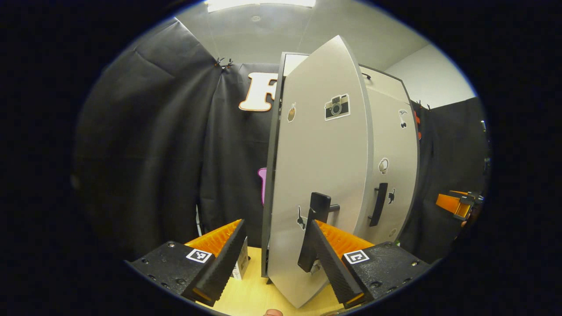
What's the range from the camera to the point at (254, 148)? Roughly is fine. 69 cm
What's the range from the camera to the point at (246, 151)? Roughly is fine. 70 cm
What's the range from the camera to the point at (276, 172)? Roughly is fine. 33 cm
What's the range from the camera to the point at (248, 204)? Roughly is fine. 70 cm
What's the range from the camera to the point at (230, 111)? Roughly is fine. 70 cm
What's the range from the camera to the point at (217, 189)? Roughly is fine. 69 cm
